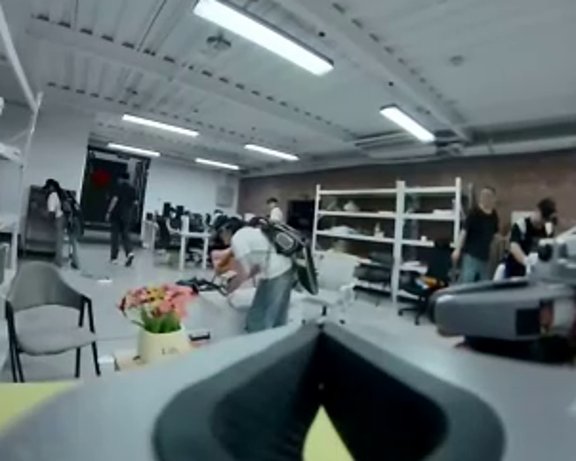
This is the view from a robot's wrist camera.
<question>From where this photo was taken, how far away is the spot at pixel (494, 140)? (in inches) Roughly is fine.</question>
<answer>143 in</answer>
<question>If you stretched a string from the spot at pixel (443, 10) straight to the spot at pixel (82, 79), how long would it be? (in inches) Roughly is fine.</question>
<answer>181 in</answer>
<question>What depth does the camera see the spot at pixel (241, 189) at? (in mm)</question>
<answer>5795 mm</answer>
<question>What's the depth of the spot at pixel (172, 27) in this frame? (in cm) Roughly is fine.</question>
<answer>223 cm</answer>
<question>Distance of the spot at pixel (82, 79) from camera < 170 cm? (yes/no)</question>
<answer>no</answer>
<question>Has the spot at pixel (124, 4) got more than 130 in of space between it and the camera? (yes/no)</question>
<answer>no</answer>
